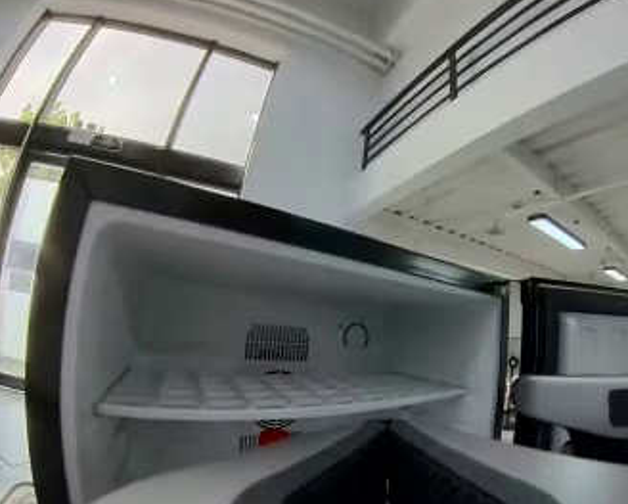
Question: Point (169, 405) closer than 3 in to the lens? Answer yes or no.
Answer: No.

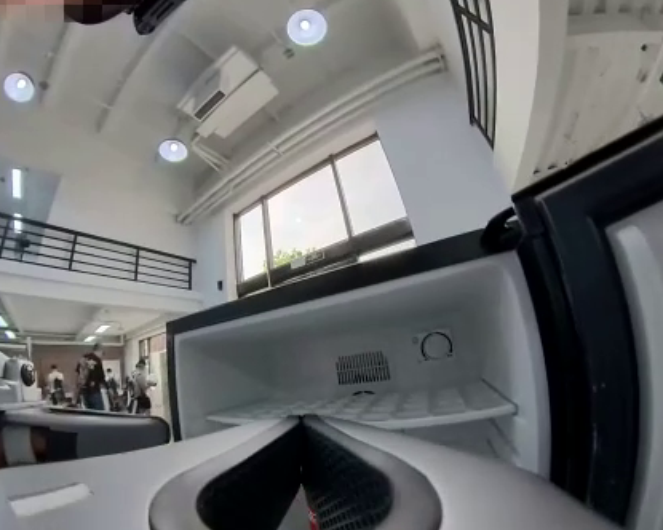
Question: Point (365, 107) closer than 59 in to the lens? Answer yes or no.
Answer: No.

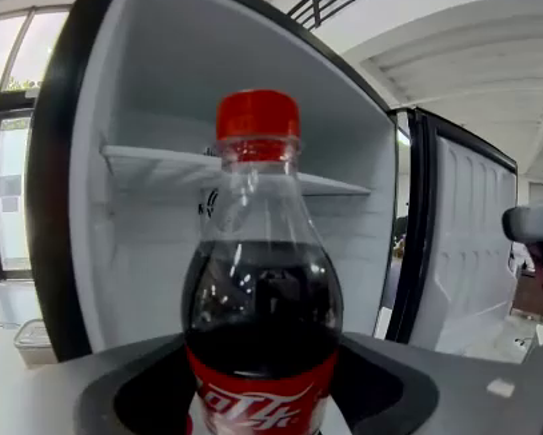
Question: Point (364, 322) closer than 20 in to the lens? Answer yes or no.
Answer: Yes.

